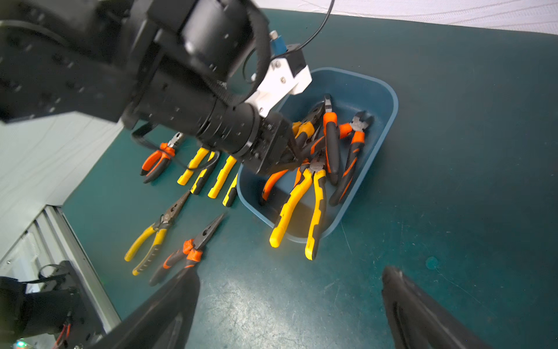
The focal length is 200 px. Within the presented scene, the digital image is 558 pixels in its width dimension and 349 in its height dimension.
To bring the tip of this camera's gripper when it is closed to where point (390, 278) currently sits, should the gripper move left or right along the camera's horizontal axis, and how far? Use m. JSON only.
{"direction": "right", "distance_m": 0.044}

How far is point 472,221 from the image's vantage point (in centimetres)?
24.8

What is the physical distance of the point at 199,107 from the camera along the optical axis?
164 millimetres

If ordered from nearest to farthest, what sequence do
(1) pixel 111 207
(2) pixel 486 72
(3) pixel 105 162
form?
(2) pixel 486 72
(1) pixel 111 207
(3) pixel 105 162

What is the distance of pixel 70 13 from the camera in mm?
100

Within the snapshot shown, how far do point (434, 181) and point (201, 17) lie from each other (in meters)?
0.324

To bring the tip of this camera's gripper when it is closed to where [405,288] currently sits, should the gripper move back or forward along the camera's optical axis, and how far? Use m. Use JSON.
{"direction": "back", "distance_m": 0.023}

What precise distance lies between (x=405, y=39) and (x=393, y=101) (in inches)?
8.21

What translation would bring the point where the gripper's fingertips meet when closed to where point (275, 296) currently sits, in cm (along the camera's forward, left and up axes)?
(18.5, 1.4, -11.9)

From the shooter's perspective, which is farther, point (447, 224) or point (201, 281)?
point (201, 281)

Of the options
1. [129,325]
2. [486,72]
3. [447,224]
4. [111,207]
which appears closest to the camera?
[129,325]

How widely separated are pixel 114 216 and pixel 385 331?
0.551 m

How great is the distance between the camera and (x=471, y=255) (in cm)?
23.6

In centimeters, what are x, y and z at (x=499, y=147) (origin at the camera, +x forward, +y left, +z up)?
(27.1, -29.7, 2.9)

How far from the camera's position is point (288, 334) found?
259 mm

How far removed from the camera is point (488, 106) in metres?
0.295

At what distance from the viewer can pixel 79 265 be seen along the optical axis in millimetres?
411

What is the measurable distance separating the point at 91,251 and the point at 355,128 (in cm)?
58.7

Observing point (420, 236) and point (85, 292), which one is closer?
point (420, 236)

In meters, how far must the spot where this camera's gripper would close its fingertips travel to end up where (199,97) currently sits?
0.145

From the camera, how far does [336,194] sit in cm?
28.8

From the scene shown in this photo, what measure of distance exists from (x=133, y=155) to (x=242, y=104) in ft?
1.540

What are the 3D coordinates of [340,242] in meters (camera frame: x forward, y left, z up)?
(0.283, -0.080, -0.098)

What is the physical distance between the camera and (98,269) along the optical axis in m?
0.397

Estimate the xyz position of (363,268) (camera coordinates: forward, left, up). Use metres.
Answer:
(0.263, -0.105, -0.123)

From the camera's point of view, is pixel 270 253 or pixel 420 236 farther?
pixel 270 253

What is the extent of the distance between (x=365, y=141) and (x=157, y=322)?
32.2 cm
